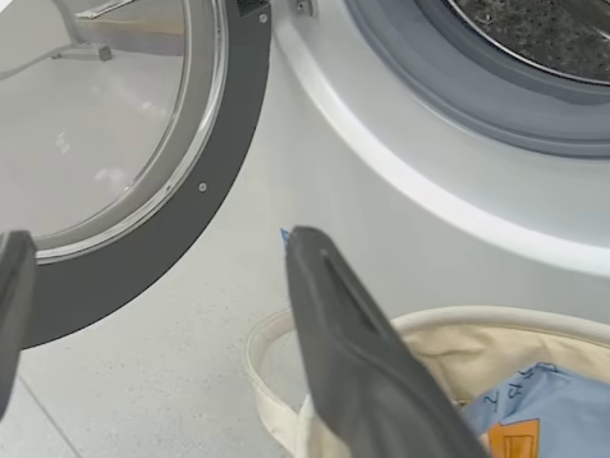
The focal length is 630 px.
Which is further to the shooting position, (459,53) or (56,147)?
(459,53)

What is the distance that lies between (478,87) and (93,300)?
34.8cm

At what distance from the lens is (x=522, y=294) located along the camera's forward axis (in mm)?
544

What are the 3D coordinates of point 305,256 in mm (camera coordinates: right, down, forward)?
(0, 4, 99)

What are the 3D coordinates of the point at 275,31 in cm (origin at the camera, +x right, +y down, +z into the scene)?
(-2.6, -18.2, 57.7)

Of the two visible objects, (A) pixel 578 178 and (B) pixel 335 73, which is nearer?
(A) pixel 578 178

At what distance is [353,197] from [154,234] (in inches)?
8.08

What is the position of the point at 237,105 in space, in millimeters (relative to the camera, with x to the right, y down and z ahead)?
(-58, -106, 541)

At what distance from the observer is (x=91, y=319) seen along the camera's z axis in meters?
0.513

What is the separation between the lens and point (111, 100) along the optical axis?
461 millimetres

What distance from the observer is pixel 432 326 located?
52.4 centimetres

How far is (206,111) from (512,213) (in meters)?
0.247

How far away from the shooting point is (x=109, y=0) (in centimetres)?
42.8

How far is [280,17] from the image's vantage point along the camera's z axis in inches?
22.33

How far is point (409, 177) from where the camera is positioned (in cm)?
58.0

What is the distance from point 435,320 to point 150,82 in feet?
0.931

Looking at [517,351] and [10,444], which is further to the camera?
[10,444]

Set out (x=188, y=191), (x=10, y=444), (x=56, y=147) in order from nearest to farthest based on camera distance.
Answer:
1. (x=56, y=147)
2. (x=188, y=191)
3. (x=10, y=444)

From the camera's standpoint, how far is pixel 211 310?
90.6cm

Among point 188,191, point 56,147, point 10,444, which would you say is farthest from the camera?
point 10,444

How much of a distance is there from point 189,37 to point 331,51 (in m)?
0.149

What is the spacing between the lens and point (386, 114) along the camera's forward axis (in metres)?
0.567

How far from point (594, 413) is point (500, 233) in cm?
18.2
